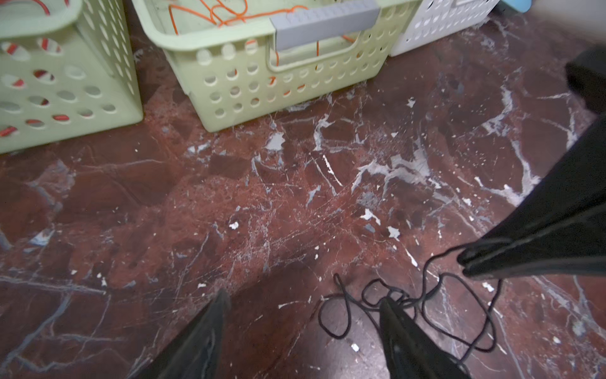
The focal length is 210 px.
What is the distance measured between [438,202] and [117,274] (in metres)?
0.253

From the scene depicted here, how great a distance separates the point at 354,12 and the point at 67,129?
22.1 cm

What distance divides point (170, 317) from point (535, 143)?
37.8 cm

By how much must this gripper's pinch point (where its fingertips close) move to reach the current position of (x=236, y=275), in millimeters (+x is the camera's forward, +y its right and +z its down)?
(54, -45, 6)

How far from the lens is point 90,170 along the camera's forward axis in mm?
162

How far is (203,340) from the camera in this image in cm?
7.6

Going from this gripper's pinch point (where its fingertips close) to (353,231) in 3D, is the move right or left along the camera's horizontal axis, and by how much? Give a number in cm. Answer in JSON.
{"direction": "right", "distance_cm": 4.2}

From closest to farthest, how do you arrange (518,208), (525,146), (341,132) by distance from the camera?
(518,208) → (341,132) → (525,146)

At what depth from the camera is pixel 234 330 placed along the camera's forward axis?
5.36 inches

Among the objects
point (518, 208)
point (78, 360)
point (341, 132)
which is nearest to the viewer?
point (518, 208)

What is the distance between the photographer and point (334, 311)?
0.147 metres

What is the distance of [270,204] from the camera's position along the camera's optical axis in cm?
17.0

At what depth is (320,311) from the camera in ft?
0.479

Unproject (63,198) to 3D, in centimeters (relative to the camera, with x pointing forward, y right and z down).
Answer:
(15.2, -17.2, 0.7)

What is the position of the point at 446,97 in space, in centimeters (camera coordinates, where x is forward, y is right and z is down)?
(24.5, 16.7, -9.8)

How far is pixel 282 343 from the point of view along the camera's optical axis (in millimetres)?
137

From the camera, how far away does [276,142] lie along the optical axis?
193 mm

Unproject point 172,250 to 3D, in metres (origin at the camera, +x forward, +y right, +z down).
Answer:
(0.149, -0.091, 0.041)

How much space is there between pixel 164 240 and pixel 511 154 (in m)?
0.334

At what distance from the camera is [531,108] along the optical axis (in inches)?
10.13

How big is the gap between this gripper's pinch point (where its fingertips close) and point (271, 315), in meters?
0.059

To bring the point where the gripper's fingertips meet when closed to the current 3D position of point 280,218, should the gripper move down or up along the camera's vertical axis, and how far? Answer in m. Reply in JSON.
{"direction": "up", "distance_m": 0.029}

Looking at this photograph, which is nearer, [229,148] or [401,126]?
[229,148]

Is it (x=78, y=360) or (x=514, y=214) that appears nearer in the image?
(x=514, y=214)

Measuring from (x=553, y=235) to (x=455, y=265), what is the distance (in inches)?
4.16

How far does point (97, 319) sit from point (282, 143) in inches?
6.64
